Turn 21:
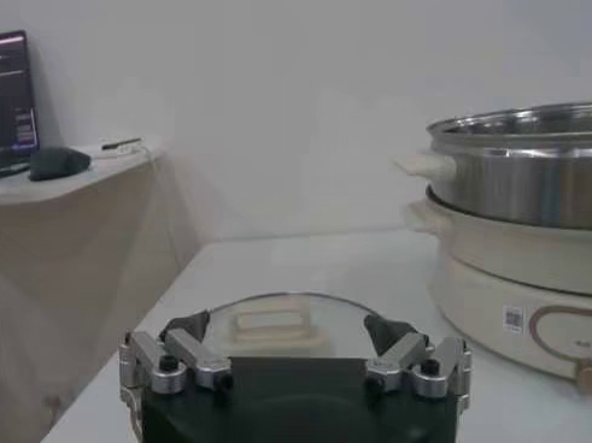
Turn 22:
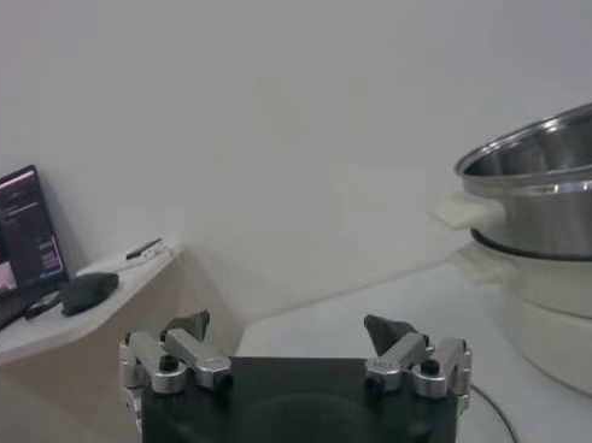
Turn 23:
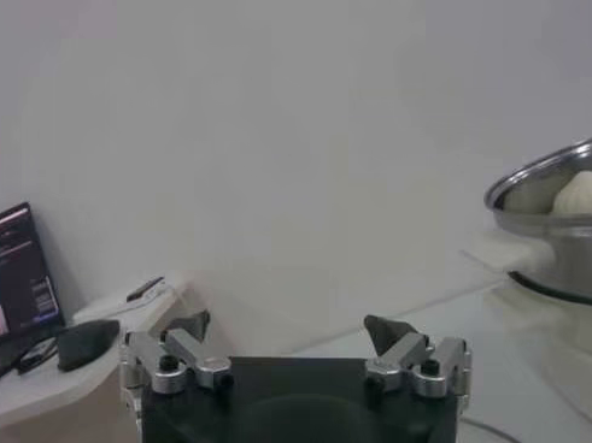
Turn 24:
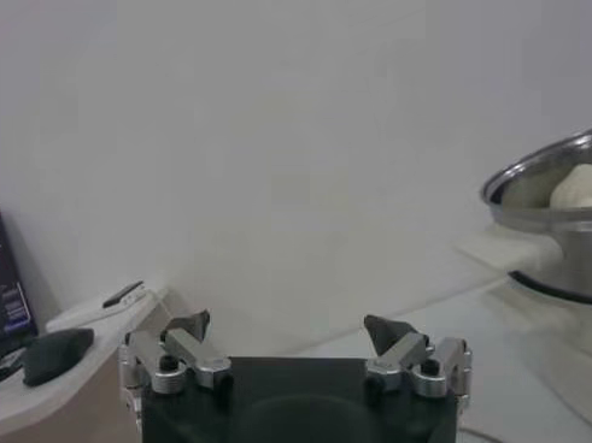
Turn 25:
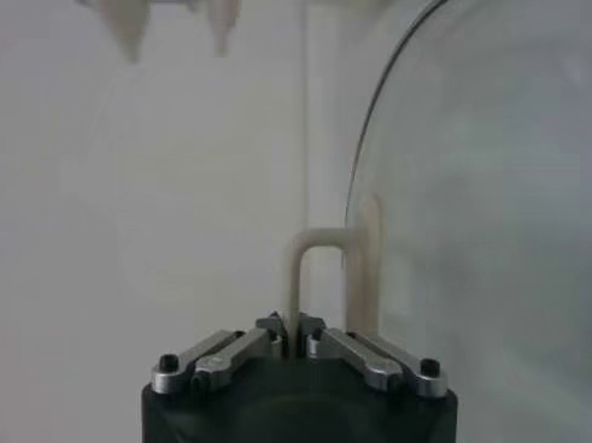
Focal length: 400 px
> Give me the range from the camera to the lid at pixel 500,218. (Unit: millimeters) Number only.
204
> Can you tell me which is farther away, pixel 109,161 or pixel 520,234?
pixel 109,161
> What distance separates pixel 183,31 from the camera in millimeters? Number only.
529
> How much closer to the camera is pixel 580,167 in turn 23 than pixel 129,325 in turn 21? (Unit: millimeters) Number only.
462
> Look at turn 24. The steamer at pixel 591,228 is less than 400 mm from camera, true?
yes
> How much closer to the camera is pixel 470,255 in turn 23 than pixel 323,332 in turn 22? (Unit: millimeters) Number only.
291
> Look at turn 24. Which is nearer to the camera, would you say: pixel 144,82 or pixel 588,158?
pixel 588,158
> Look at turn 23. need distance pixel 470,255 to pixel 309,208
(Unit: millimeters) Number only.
356
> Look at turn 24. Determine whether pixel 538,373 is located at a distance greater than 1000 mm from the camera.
no
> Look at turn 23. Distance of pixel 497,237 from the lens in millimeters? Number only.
374
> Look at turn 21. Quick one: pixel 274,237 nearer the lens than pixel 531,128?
no
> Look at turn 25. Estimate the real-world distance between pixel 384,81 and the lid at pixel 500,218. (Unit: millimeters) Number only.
163
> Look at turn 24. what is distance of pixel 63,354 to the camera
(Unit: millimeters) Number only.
435
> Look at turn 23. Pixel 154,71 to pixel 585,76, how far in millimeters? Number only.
684
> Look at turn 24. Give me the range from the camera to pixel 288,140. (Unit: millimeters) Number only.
644
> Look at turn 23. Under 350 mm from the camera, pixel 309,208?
no
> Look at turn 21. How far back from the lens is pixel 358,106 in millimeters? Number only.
722
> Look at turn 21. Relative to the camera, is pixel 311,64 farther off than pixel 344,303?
yes
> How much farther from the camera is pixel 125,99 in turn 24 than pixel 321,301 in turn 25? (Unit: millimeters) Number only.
94
